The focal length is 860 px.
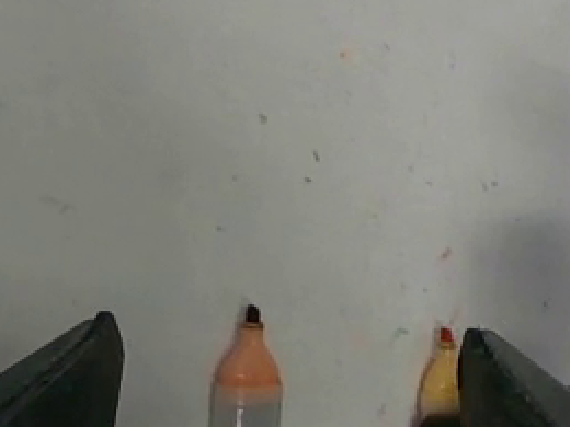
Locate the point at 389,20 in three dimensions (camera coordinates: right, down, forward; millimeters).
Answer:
(40, -72, 325)

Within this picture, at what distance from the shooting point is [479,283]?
1.184 feet

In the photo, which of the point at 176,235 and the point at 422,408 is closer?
the point at 176,235

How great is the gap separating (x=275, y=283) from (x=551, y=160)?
16.3cm

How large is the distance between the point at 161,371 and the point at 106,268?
0.04m

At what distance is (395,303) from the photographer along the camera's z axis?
1.086 feet

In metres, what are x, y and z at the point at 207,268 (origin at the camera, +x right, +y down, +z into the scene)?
(-0.025, 0.018, 0.279)

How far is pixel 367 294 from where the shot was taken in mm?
322

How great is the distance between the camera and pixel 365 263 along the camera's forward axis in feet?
1.05

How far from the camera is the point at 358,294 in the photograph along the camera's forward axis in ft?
1.05

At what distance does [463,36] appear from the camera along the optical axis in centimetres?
35.1

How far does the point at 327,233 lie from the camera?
0.31m

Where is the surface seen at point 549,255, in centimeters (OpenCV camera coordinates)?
(12.2, 1.9, 38.9)

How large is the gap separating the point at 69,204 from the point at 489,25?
200mm

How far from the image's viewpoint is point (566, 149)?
0.40 metres

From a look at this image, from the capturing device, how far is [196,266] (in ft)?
0.91

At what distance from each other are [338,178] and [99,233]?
0.09 meters

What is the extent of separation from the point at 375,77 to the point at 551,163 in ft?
0.37

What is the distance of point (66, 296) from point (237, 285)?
2.34 inches
